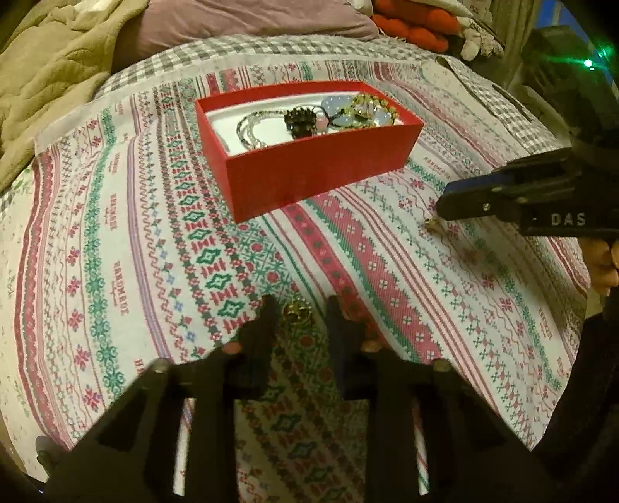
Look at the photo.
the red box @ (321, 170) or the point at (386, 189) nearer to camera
The red box @ (321, 170), it seems.
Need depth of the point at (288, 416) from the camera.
It's 98mm away.
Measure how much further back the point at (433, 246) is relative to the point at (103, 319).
Depth difference is 58mm.
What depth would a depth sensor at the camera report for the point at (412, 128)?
Its depth is about 174mm.
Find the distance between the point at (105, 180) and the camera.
168mm or so.
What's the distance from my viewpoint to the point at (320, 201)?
The point at (320, 201) sits about 178mm away.
